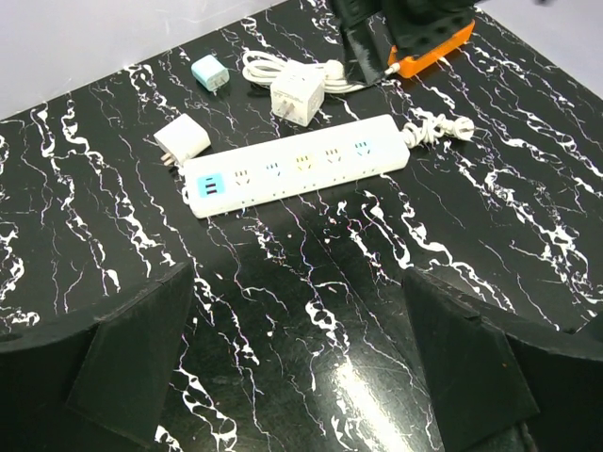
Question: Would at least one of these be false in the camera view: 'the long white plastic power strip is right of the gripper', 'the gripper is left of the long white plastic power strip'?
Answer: yes

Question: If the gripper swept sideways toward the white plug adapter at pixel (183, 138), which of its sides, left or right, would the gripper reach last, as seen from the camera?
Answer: left

